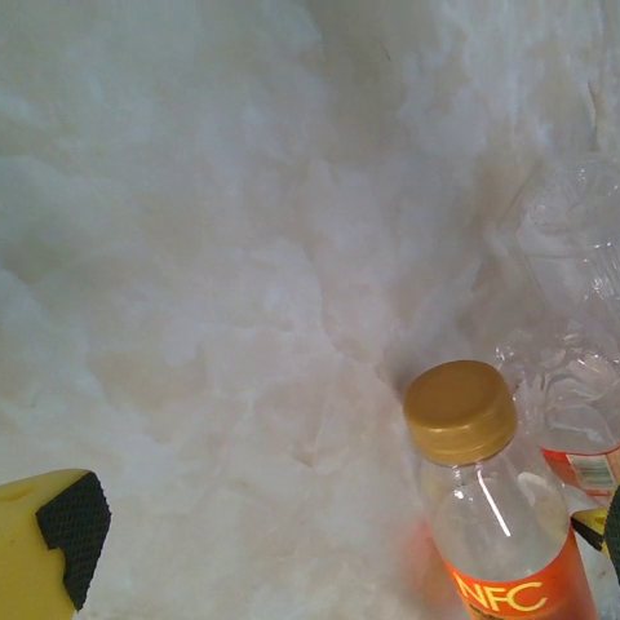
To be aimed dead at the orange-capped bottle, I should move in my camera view down.
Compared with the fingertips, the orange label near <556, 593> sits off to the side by 7.9 cm right.
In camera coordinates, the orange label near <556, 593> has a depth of 19.7 cm.
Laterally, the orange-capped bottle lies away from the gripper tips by 5.1 cm right.
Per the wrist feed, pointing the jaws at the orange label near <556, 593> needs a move down.
